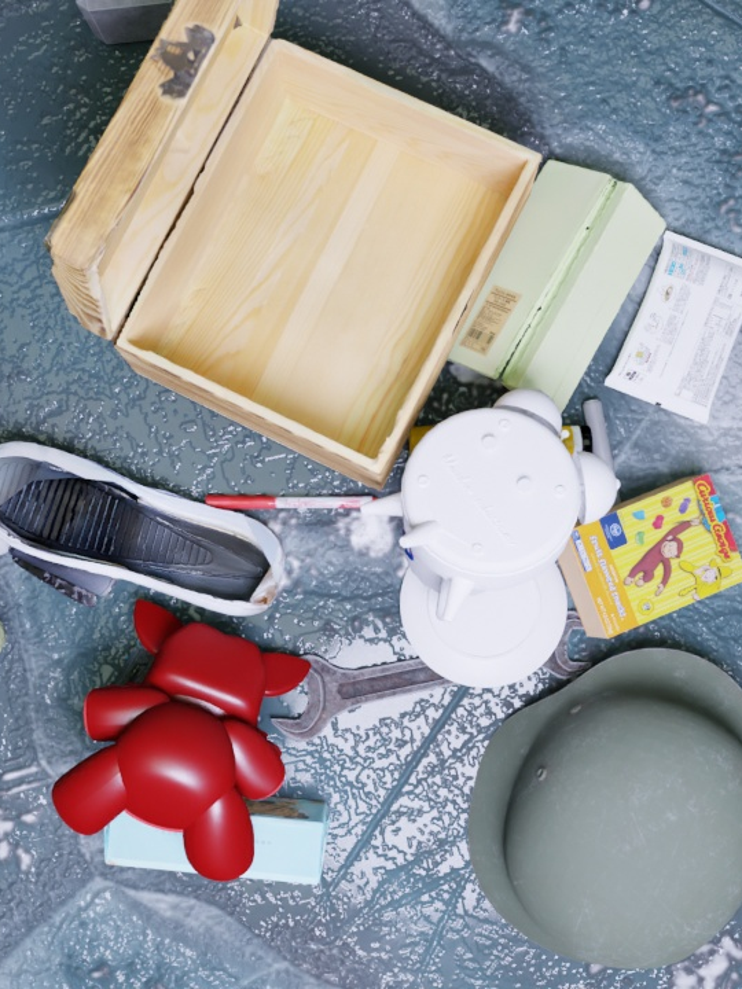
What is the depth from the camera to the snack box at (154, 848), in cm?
101.0
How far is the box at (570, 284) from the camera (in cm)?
102.3
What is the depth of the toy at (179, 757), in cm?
96.0
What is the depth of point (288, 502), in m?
1.04
